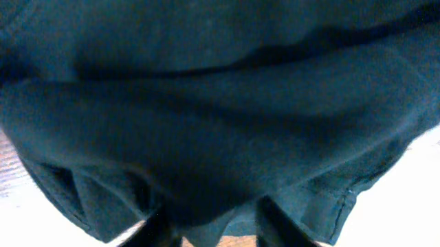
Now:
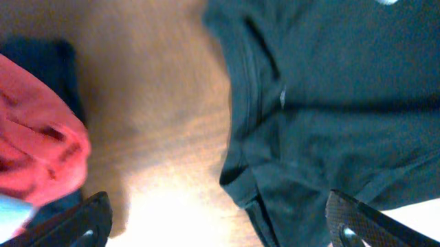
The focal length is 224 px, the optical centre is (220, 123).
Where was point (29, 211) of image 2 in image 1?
out of view
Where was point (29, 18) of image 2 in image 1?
out of view
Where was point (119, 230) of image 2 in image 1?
out of view
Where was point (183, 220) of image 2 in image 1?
out of view
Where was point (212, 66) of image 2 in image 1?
out of view
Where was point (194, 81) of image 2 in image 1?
out of view
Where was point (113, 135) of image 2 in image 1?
out of view
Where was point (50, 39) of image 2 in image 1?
out of view
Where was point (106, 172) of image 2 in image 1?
out of view
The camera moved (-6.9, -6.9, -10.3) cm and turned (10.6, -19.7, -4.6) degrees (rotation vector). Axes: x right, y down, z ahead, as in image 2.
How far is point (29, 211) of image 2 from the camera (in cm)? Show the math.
In image 1: out of view, so can't triangulate
Estimated depth ≈ 15.6 cm
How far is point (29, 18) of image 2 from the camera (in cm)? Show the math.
In image 1: out of view, so can't triangulate
Estimated depth ≈ 22.8 cm
